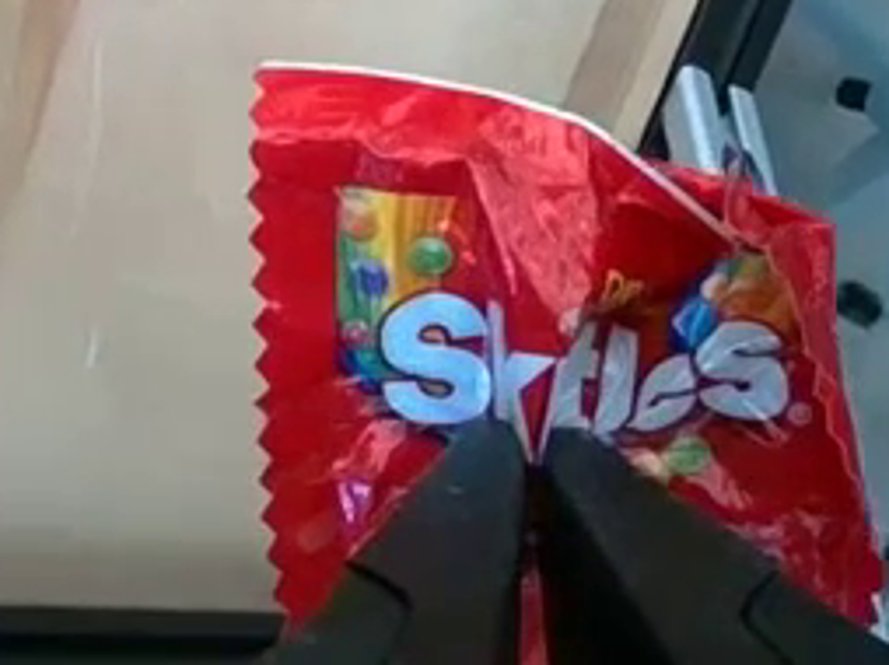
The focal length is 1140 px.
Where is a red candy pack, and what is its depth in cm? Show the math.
Pixel: (537, 281)
Endpoints: (262, 344), (833, 347)
Size in the image = √((833 − 262)² + (347 − 344)²) = 571 px
True size ≈ 5.5 cm
Distance from the camera = focal length × true size / size in the image = 1140 × 5.5 / 571 = 11.0 cm
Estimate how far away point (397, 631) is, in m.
0.07
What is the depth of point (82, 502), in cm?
16.6
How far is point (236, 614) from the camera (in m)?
0.19
